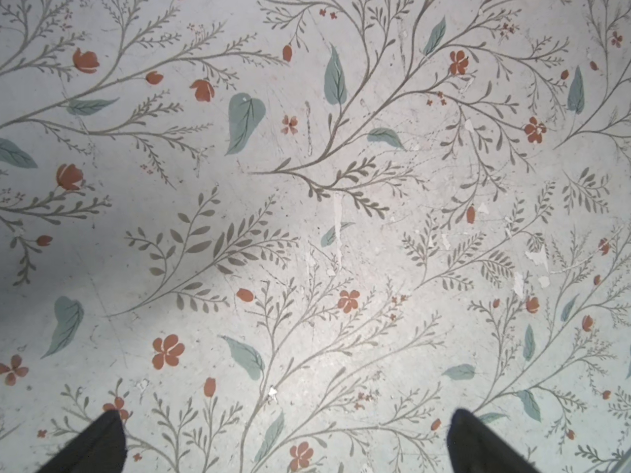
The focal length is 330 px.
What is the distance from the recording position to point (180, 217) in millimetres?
167

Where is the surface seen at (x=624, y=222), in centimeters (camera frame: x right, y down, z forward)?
(24.2, -1.0, 28.6)

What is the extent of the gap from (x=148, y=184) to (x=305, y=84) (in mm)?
101

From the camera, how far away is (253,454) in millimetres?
181

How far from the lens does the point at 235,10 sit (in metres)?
0.18

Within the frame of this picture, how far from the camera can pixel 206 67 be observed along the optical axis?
171mm

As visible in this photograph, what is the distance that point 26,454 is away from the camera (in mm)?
142

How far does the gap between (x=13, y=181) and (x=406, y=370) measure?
0.23 m

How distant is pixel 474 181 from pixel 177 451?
9.29 inches

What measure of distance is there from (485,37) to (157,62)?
213mm

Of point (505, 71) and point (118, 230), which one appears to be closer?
point (118, 230)

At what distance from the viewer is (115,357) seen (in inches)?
6.14

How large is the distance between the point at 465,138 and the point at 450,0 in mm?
84

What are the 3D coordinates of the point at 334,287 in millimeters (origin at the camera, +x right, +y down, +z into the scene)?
(10, 28, 199)

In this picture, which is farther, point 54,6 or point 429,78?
point 429,78

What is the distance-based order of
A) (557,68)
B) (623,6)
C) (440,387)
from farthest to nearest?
(623,6)
(557,68)
(440,387)

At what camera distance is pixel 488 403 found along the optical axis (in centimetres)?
23.9

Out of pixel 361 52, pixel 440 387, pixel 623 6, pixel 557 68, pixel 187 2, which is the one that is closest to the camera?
pixel 187 2

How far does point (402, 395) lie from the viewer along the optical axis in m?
0.21

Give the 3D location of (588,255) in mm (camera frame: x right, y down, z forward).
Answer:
(205, 14, 272)

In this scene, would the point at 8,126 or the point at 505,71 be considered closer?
the point at 8,126

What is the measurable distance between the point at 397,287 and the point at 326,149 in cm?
9.2

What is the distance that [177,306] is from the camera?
0.546 ft
